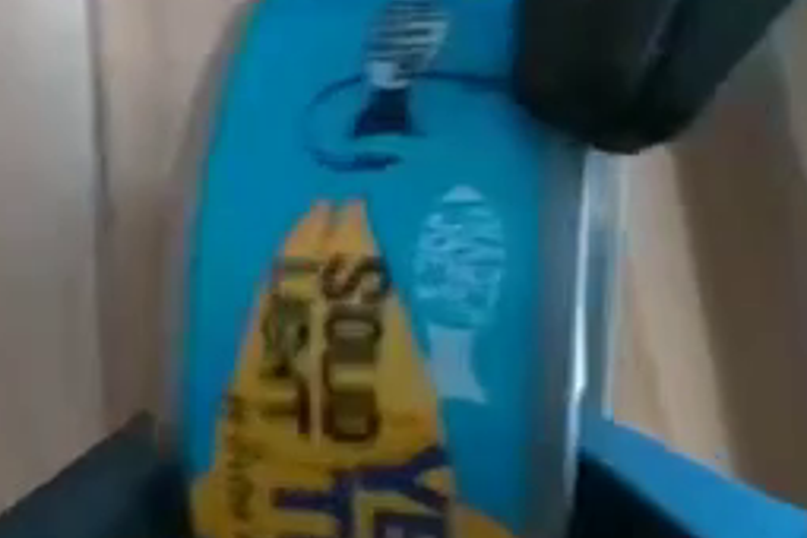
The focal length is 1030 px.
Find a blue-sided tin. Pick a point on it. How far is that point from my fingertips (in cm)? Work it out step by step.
Where the fingertips would meet: pixel (381, 448), depth ≈ 10.9 cm
Blue-sided tin: pixel (397, 254), depth ≈ 7.8 cm
Ahead = object depth - fingertip depth = 7.8 - 10.9 = -3.1 cm
Right of the fingertips ≈ -0.2 cm
Down from the fingertips ≈ -2.0 cm
Distance = √(ahead² + right² + down²) = √((-3.1)² + (-0.2)² + (-2.0)²) = 3.7 cm
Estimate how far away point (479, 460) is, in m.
0.077
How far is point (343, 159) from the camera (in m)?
0.081
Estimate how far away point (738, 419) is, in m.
0.232
